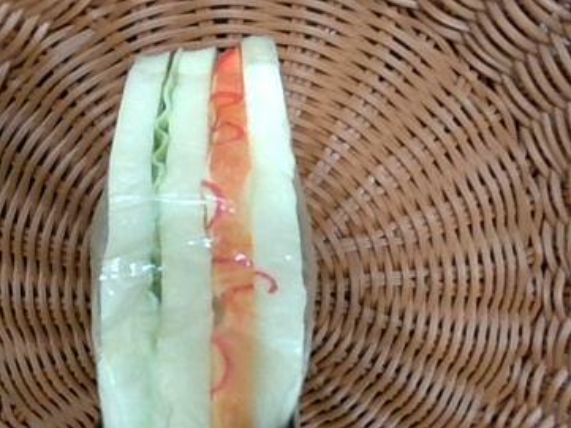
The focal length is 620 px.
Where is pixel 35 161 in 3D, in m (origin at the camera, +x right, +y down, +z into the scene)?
(-0.090, -0.019, 0.216)

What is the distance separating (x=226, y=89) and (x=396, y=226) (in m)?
0.09

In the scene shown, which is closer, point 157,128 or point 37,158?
point 157,128

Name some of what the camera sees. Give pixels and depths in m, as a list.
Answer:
- basket (529, 244): 0.227 m

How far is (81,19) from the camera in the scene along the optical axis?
0.21 metres

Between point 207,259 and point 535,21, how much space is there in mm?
124

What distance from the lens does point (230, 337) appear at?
13.3cm

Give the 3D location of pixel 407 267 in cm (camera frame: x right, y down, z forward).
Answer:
(4.4, 2.0, 22.4)

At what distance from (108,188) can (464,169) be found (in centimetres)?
12.6

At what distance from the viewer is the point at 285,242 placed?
0.14 m

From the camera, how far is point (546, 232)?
8.84 inches

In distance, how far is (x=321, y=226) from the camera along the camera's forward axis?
0.731 feet

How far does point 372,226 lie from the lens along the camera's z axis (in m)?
0.22

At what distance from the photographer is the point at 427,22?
0.21 metres

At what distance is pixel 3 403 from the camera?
23.1cm

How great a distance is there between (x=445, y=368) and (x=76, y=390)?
0.460ft

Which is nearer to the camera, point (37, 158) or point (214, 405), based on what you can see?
point (214, 405)

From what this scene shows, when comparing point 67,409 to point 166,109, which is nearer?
point 166,109
